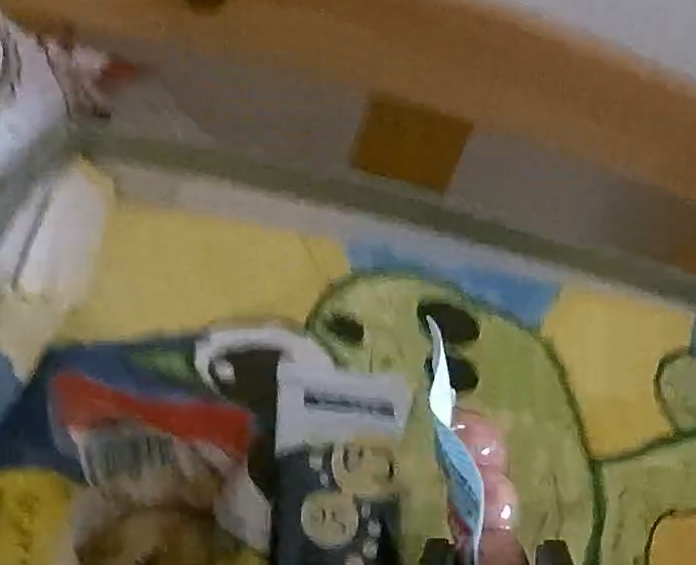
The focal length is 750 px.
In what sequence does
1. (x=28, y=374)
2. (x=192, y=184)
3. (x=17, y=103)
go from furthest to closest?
(x=192, y=184) > (x=17, y=103) > (x=28, y=374)

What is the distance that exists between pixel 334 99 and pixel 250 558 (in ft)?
0.659

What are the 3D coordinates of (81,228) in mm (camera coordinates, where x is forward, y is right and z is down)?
(260, -98, -21)

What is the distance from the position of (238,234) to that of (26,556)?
0.487 ft

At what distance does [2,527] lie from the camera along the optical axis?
0.567ft

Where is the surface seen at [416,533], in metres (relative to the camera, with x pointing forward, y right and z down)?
(0.213, 0.019, 0.074)

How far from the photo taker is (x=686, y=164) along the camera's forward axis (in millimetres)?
337

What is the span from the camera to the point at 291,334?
0.854 ft

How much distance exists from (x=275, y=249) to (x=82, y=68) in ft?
0.382

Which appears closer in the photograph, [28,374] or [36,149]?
[28,374]

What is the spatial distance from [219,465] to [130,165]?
0.429 ft

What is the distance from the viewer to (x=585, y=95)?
0.321 m

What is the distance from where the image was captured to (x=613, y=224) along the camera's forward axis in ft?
1.155

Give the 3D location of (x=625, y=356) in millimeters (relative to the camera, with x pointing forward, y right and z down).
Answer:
(292, 114, 29)

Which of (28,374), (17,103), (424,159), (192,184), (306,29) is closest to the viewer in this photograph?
(28,374)

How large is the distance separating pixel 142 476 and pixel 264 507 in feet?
0.142

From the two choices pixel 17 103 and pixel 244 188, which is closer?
pixel 17 103

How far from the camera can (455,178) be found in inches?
13.51

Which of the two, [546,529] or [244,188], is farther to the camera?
[244,188]

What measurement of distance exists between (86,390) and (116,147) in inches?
4.43

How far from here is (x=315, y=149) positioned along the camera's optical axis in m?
0.333

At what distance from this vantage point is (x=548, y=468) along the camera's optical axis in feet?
0.806

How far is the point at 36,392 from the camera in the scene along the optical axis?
210mm
